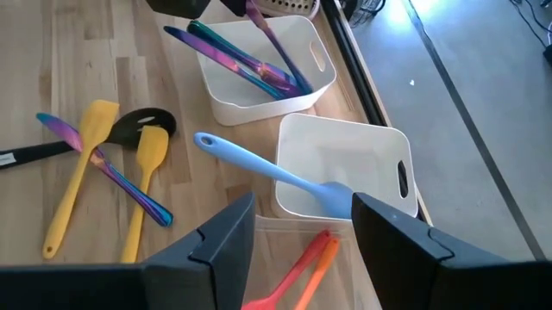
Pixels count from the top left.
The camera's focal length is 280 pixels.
**Distance between end-effector fingertips and the orange spatula at (320, 270)? Reply in plain English.**
Distance from the fingertips to the orange spatula at (320, 270): 28.2 cm.

